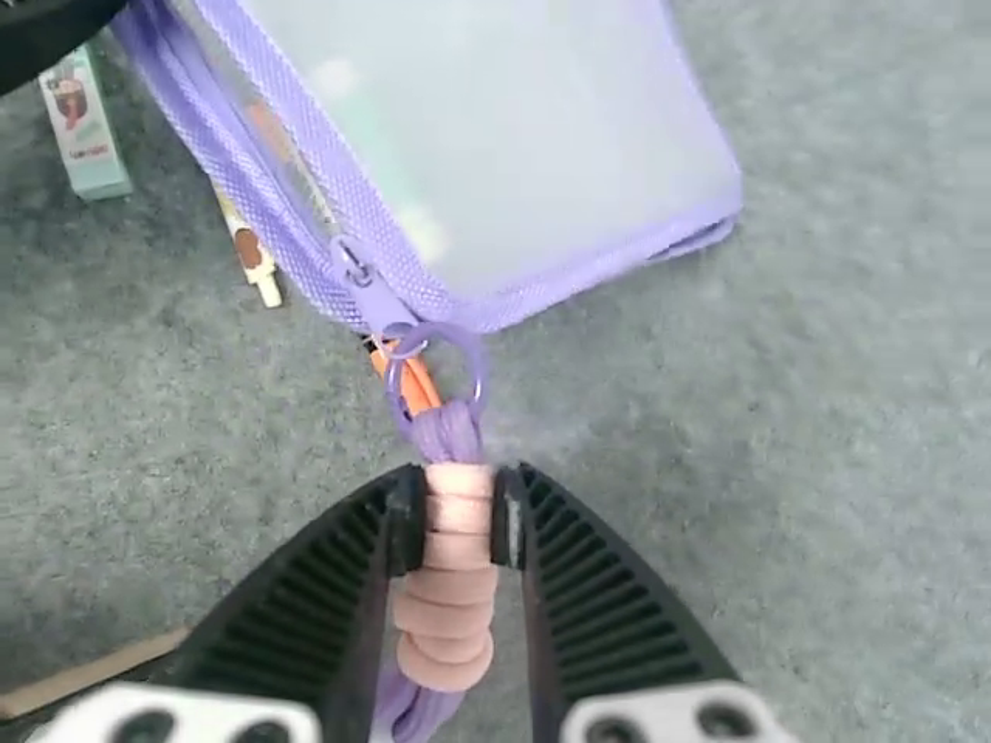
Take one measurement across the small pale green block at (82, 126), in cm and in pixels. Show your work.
True size ~ 1.7 cm
Endpoints: (54, 136), (107, 119)
Apparent size = sqrt((107 - 54)**2 + (136 - 119)**2) = 56 px
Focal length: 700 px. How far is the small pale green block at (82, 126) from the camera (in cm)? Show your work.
Distance = focal length * true size / apparent size = 700 * 1.7 / 56 = 21.2 cm
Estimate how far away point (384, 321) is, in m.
0.19
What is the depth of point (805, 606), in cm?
32.0
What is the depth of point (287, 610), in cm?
9.0
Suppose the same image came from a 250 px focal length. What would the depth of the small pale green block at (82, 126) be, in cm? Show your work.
Distance = focal length * true size / apparent size = 250 * 1.7 / 56 = 7.6 cm
